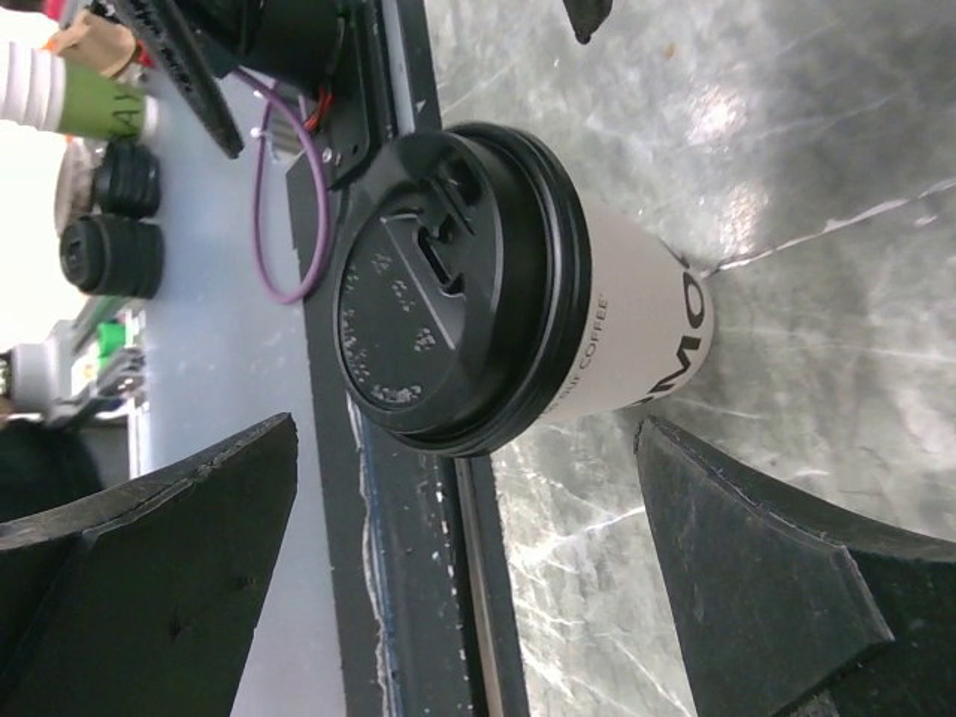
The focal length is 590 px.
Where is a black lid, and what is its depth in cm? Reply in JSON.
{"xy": [450, 269], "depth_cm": 14.7}
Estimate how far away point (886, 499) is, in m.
0.177
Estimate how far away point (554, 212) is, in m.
0.133
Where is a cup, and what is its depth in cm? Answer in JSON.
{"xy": [54, 96], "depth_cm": 62.8}
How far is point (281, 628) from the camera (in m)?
0.430
